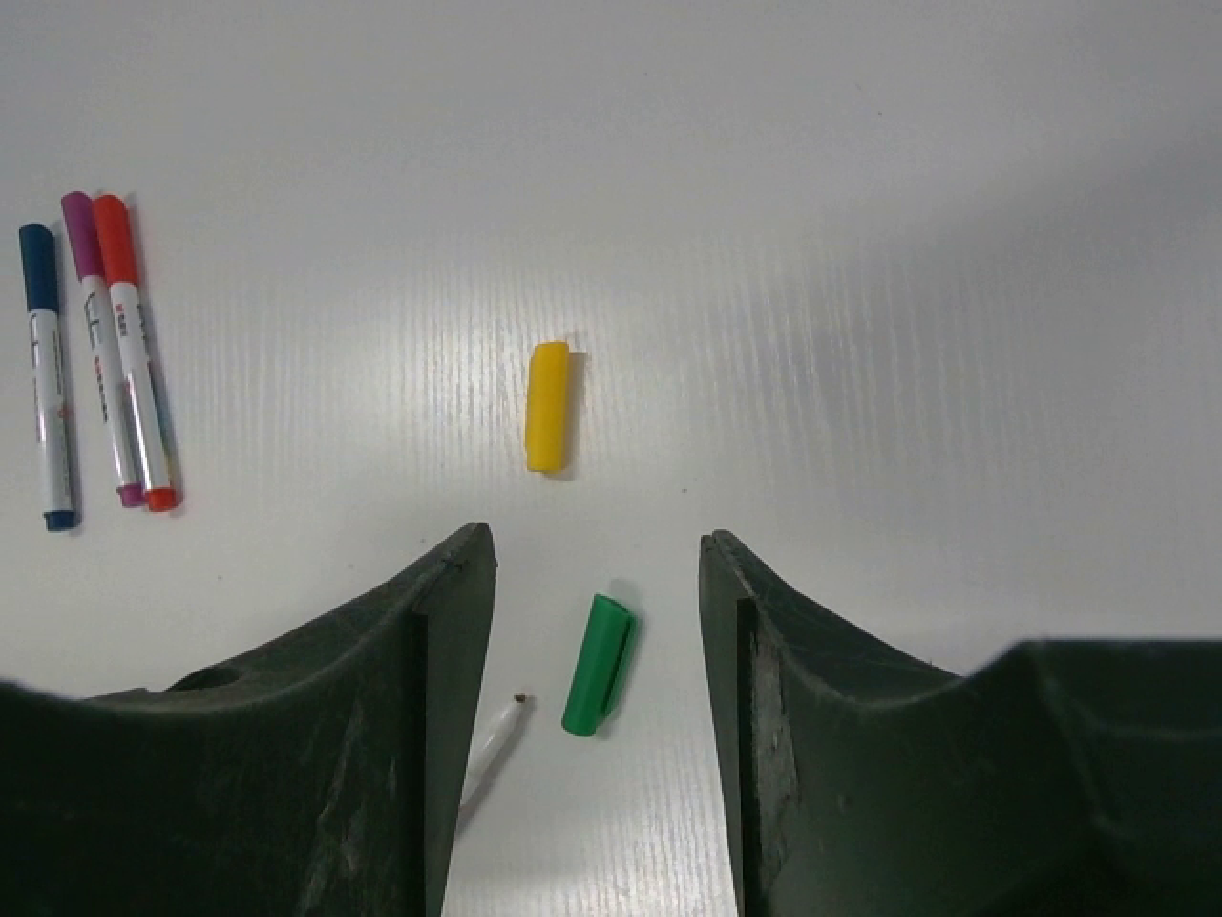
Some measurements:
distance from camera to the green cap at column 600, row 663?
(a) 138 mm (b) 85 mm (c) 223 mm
c
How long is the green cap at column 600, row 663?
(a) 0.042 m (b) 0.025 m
a
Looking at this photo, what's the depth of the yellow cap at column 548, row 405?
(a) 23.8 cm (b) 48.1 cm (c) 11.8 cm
a
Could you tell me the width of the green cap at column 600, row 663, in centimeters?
1.5 cm.
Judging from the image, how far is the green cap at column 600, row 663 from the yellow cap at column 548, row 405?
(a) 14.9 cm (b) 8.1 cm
b
